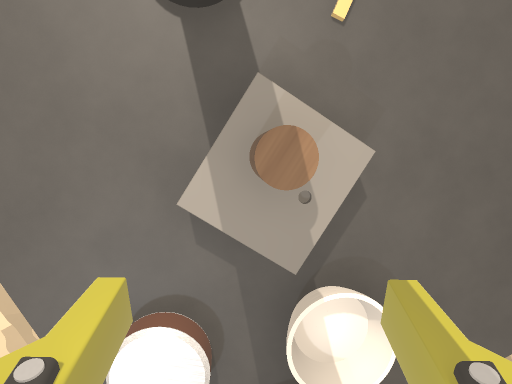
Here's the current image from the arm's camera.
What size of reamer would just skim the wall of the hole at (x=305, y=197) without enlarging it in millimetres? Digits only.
10
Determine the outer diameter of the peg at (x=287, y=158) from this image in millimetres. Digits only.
38
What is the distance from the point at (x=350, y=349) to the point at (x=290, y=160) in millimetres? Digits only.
221
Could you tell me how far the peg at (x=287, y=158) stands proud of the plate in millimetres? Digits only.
49
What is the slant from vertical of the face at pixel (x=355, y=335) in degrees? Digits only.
90
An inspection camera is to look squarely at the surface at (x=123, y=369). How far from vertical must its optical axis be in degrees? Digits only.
0
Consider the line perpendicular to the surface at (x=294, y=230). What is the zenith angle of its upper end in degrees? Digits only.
0
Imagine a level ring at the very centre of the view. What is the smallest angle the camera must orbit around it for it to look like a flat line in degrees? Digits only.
82
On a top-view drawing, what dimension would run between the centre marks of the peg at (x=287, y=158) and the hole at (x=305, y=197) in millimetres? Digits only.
37
